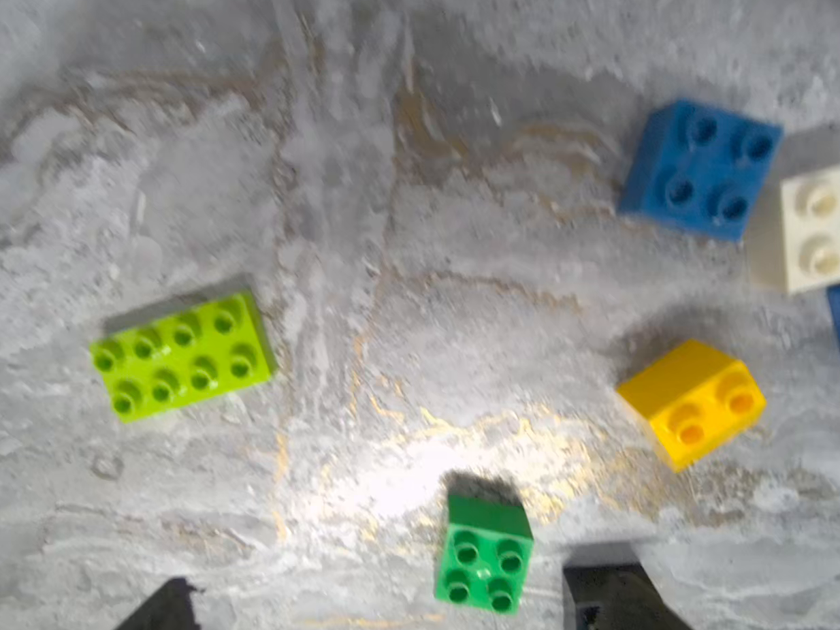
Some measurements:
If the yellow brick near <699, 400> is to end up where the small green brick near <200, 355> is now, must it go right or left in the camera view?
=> Left
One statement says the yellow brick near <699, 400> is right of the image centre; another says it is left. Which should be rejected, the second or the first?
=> The second
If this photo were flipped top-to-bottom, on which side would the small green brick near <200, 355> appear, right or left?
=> Left
